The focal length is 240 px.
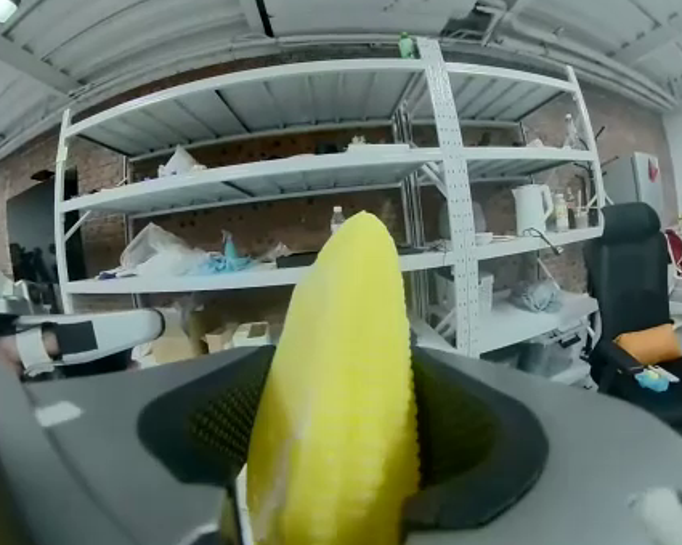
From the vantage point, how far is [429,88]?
780 mm

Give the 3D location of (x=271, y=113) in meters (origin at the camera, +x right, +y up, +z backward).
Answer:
(-0.386, 0.866, -1.118)

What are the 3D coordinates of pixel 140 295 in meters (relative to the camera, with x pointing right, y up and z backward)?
(-1.459, -0.223, -1.495)

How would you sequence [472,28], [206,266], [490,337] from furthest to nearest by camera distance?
[472,28]
[490,337]
[206,266]

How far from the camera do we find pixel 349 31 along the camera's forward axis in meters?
1.13

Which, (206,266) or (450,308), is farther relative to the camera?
(450,308)

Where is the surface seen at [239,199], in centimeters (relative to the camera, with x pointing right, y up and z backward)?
(-63.0, 43.8, -138.2)

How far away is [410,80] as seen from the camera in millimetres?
898

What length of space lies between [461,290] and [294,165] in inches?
31.68

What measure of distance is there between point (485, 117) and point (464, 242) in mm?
1136

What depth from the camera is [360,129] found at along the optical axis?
135.5 cm

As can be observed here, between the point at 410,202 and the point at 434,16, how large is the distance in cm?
128.5

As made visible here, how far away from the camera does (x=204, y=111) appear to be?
0.96 m

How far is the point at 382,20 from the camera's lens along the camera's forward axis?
1.03 meters

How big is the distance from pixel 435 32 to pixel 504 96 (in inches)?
29.58

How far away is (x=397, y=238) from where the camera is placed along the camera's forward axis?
150.7 cm

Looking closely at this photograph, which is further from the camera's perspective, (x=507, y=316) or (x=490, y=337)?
(x=507, y=316)

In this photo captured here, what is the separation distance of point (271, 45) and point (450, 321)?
202.4 centimetres

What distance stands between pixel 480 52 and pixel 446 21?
1.501 ft

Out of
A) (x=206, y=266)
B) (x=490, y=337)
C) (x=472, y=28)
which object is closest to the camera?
(x=206, y=266)

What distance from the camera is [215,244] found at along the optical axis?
4.843 ft

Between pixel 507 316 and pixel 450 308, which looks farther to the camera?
pixel 450 308

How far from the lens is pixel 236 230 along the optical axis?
4.813ft
